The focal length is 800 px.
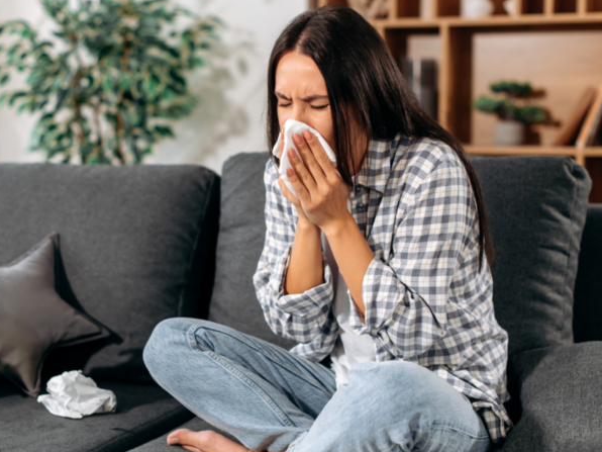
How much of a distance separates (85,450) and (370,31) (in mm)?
852

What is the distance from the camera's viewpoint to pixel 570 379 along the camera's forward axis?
4.30 feet

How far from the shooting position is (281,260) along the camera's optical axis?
4.58 feet

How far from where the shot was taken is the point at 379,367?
3.82 ft

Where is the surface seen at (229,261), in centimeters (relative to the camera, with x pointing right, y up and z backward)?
(-16, -8, -178)

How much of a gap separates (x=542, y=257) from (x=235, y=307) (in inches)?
25.0

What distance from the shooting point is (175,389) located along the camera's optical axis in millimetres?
1428

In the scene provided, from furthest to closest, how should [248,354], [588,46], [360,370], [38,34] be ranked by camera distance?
[38,34]
[588,46]
[248,354]
[360,370]

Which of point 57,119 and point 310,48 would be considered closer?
point 310,48

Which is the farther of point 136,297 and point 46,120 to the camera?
point 46,120

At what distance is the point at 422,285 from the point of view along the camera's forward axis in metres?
1.24

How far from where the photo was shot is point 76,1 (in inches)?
142

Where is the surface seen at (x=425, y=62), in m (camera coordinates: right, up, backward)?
(0.47, 0.62, -3.09)

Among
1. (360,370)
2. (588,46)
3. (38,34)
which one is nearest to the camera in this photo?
(360,370)

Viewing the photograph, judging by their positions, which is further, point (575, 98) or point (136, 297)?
point (575, 98)

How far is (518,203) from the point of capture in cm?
160

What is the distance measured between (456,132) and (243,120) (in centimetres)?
90

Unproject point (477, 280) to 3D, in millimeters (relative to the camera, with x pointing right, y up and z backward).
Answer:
(286, -89, -1325)

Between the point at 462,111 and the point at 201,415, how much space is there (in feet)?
6.87

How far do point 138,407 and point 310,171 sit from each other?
65cm

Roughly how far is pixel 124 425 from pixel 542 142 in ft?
7.00

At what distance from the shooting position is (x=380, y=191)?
135cm

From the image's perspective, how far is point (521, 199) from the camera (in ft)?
5.25
